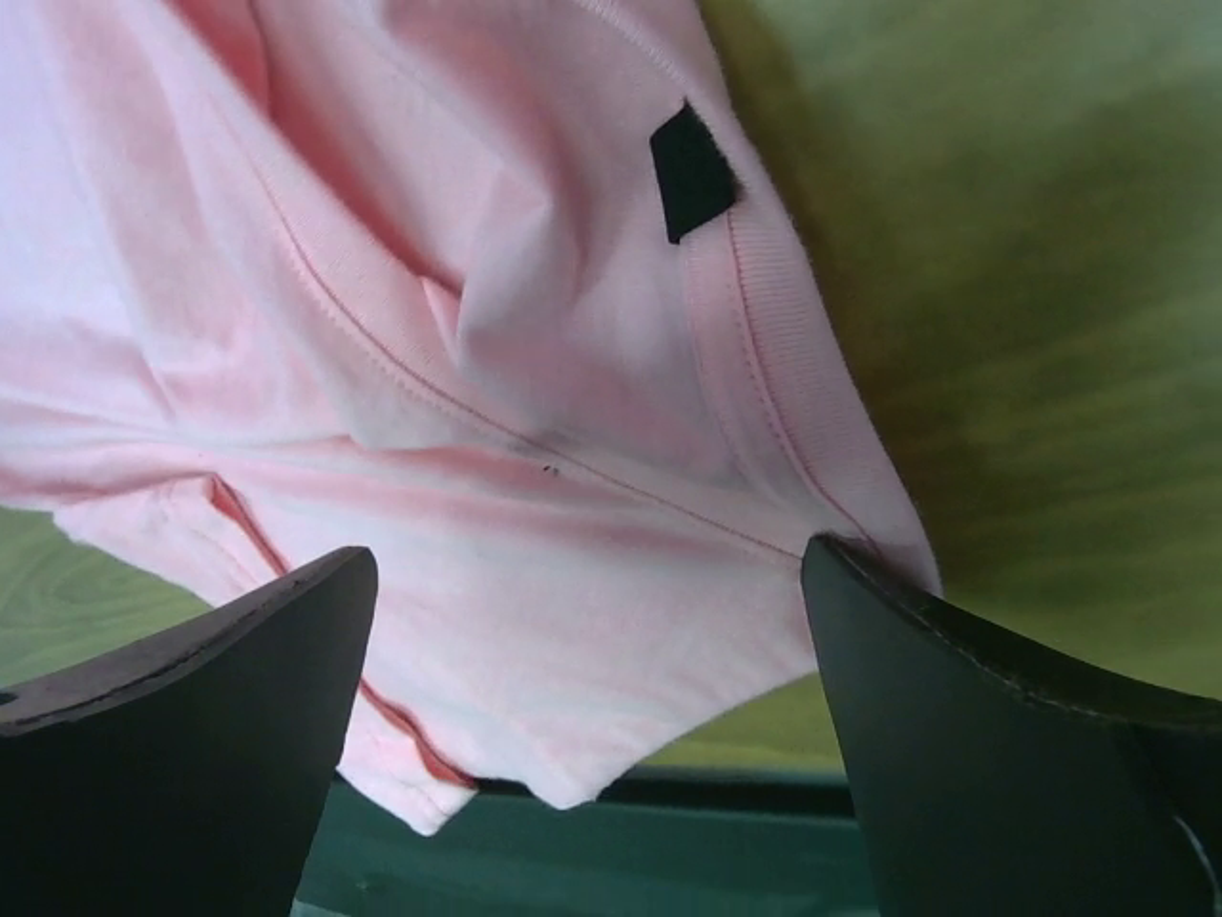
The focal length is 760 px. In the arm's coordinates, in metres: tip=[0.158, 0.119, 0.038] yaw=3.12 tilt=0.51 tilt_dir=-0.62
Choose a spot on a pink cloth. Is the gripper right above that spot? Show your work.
Pink cloth: at (346, 285)
Where the gripper would land: (624, 512)
Gap right in the image ≈ -0.061 m
Gap up in the image ≈ 0.043 m
Image right, in the arm's axes = (cos(yaw), sin(yaw)) = (cos(3.12), sin(3.12)) = (-1.000, 0.022)
Image up, in the arm's axes = (-sin(yaw), cos(yaw)) = (-0.022, -1.000)
Move = gap right × image right + gap up × image up = -0.061 × (-1.000, 0.022) + 0.043 × (-0.022, -1.000) = (0.060, -0.044) m
Goal = tip + move = (0.158, 0.119) + (0.060, -0.044) = (0.218, 0.075) m
Length of the move = √(0.060² + (-0.044)²) = 0.074 m
Lined up (within 0.02 m)? 0.074 ≥ 0.02, so no
